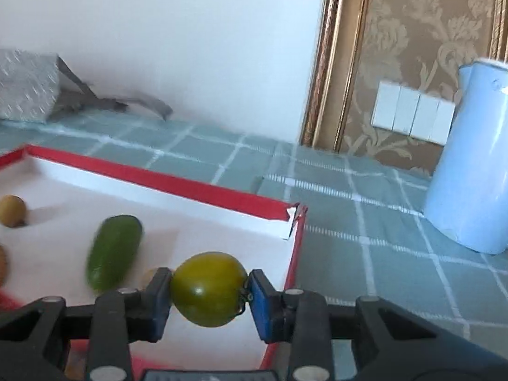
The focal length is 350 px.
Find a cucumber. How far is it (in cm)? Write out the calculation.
Pixel: (117, 240)
Opposite edges: (91, 246), (134, 260)
Size in pixels = sqrt((134 - 91)**2 + (260 - 246)**2) = 45 px
Actual size ~ 3.2 cm
Depth = focal length * actual size / size in pixels = 350 * 3.2 / 45 = 24.9 cm
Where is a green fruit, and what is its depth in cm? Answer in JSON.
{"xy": [208, 292], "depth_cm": 12.3}
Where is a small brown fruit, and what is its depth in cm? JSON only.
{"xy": [9, 208], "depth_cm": 26.6}
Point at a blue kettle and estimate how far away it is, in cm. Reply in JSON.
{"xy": [479, 202], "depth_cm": 32.9}
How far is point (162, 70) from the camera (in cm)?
77.0
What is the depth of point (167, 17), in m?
0.72
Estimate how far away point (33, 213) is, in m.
0.30
